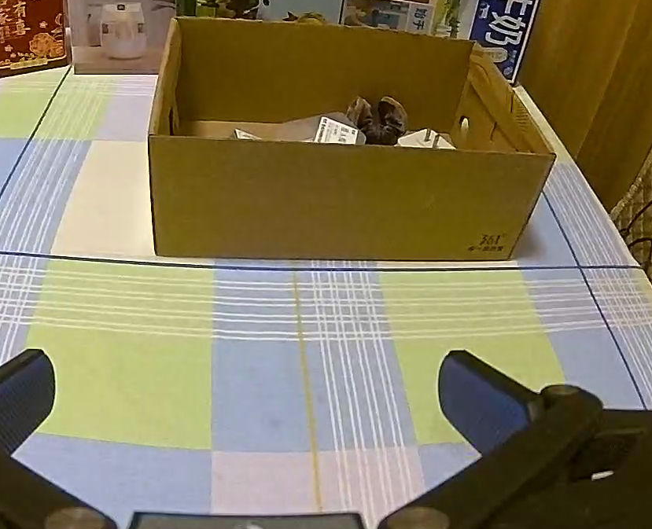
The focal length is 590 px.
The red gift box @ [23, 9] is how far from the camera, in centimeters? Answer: Close to 60.3 cm.
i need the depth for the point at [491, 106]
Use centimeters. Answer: Looks like 57.9 cm.
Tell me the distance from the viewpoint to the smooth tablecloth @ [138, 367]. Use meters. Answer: Approximately 0.424 m.
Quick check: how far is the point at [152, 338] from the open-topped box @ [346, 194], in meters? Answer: Somewhere around 0.192 m.
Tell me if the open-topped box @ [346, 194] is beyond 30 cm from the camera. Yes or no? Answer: yes
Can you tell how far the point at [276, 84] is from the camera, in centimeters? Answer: 62.1 cm.
